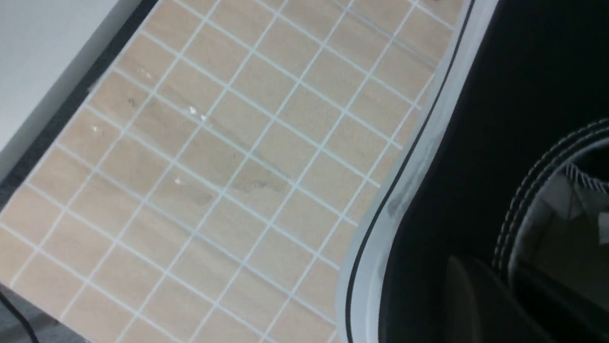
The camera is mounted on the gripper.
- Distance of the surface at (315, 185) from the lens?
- Roughly 0.385 m from the viewpoint.
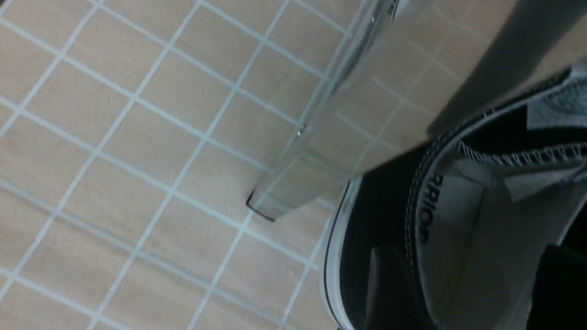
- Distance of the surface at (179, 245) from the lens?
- Roughly 0.262 m from the viewpoint.
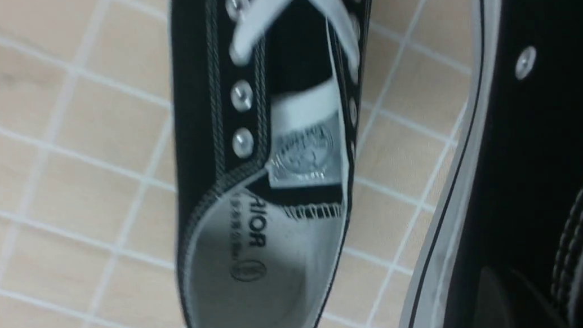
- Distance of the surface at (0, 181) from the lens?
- Roughly 0.255 m from the viewpoint.
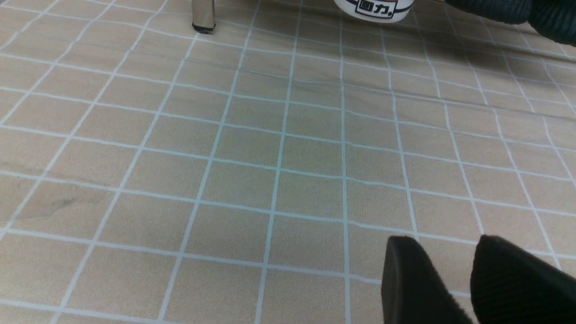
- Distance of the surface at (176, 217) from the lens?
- Roughly 0.249 m from the viewpoint.
